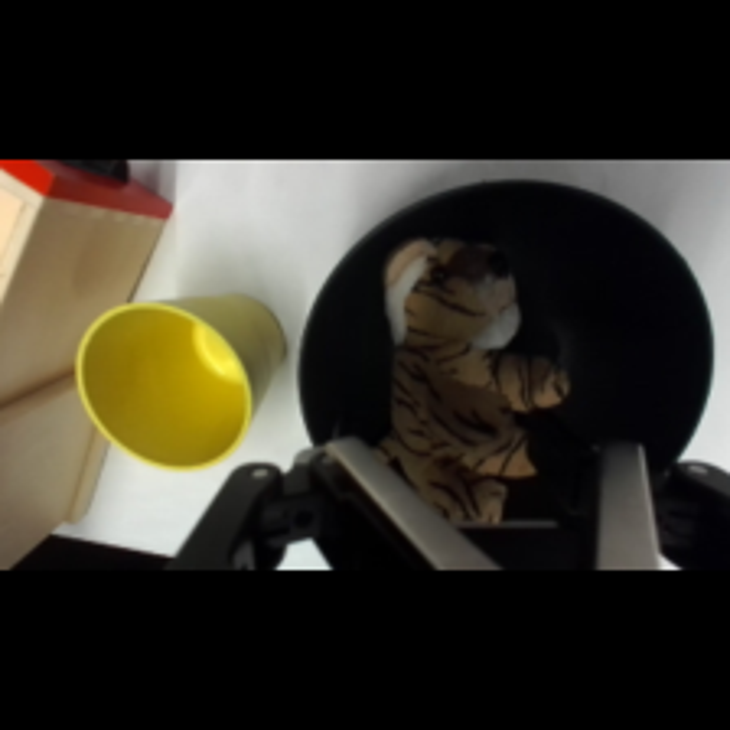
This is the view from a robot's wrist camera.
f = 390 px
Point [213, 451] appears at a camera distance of 7.6 in.
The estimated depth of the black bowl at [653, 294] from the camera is 6.8 in.
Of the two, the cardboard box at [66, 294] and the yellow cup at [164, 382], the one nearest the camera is the cardboard box.
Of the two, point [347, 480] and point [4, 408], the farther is point [4, 408].
